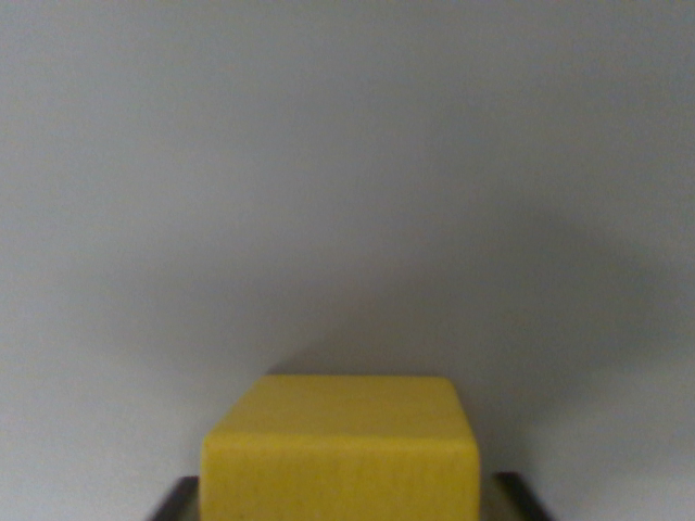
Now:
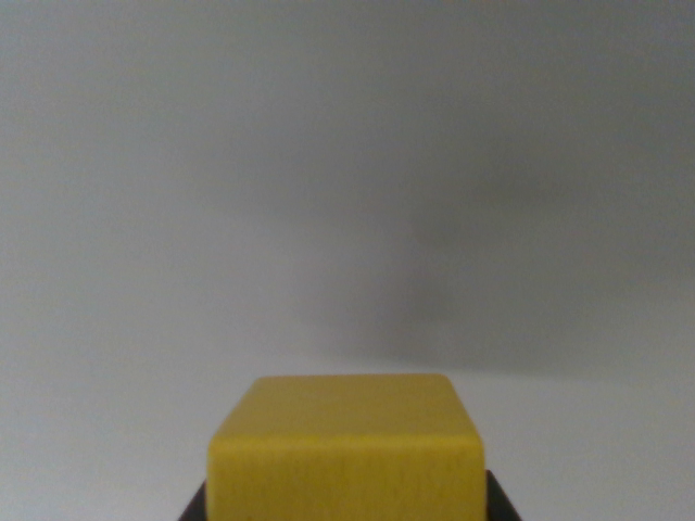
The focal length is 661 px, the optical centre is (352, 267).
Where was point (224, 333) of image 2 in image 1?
[156, 311]
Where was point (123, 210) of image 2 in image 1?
[7, 131]
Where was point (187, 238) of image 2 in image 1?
[100, 172]
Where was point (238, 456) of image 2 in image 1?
moved
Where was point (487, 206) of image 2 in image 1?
[539, 122]
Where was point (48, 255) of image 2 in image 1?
out of view
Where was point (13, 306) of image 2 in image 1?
out of view
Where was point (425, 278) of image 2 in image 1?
[447, 229]
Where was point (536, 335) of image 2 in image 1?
[611, 313]
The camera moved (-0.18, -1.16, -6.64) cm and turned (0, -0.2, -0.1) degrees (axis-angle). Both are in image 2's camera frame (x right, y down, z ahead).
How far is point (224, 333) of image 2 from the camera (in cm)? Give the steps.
Match in image 1: (156, 311)
Lens distortion: small
With the camera's turn undone = (156, 311) rotated by (0, 0.2, 0.1) degrees = (158, 311)
Parallax in x = 158 − 224 = -66 px
Pixels from centre = 158 − 352 = -194 px
Depth = (focal length × move right − pixels from centre × move ahead) ÷ parallax = (661 × (-0.18) − (-194) × (-6.64)) ÷ (-66) = (-118.98 − 1288.16) ÷ (-66) = -1407.14 ÷ (-66) = 21.3 cm
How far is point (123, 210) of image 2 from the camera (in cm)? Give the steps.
Match in image 1: (7, 131)
Lens distortion: small
With the camera's turn undone = (7, 131) rotated by (0, 0.2, 0.1) degrees = (10, 131)
Parallax in x = 10 − 123 = -113 px
Pixels from centre = 10 − 352 = -342 px
Depth = (focal length × move right − pixels from centre × move ahead) ÷ parallax = (661 × (-0.18) − (-342) × (-6.64)) ÷ (-113) = (-118.98 − 2270.88) ÷ (-113) = -2389.86 ÷ (-113) = 21.1 cm
